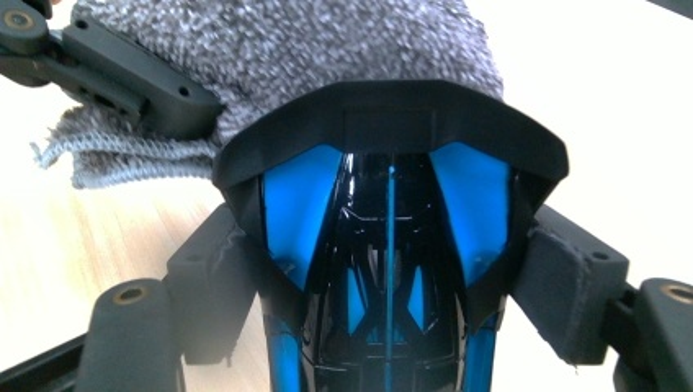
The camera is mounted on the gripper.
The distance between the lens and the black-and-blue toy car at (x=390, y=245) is 3.0 in.
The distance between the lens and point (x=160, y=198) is 9.7 in.
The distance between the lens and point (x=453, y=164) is 2.8 in.
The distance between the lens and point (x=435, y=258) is 3.0 in.
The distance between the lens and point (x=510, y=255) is 3.0 in.
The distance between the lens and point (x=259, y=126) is 2.5 in.
